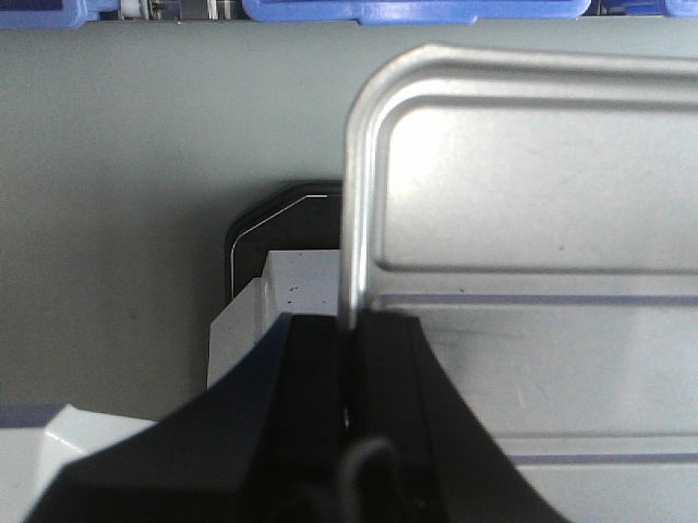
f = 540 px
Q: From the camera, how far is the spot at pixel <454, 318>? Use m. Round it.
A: 0.13 m
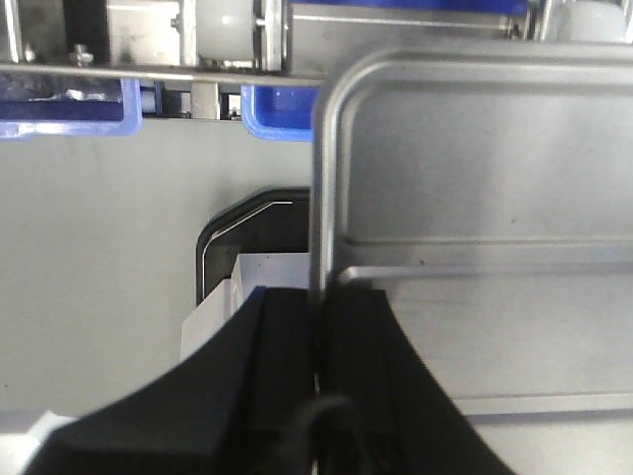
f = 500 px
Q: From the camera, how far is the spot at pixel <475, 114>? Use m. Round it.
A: 0.12 m
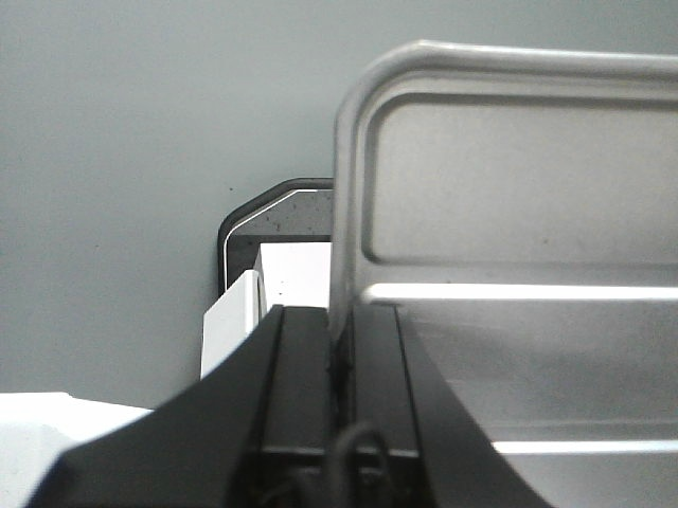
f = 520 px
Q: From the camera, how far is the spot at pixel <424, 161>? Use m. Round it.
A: 0.11 m
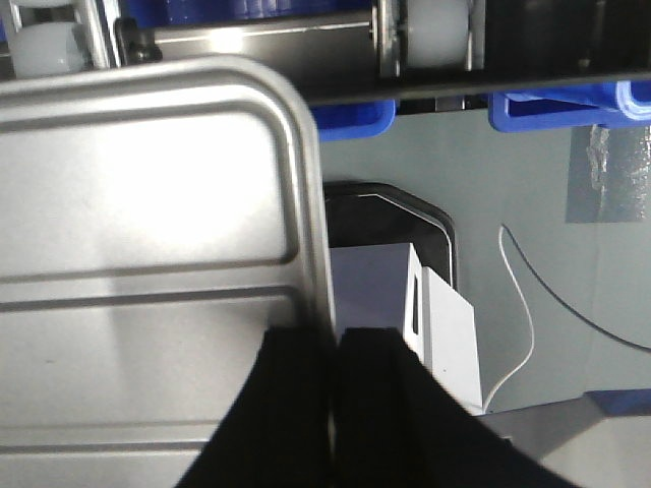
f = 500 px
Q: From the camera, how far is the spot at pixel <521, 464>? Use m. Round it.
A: 0.07 m
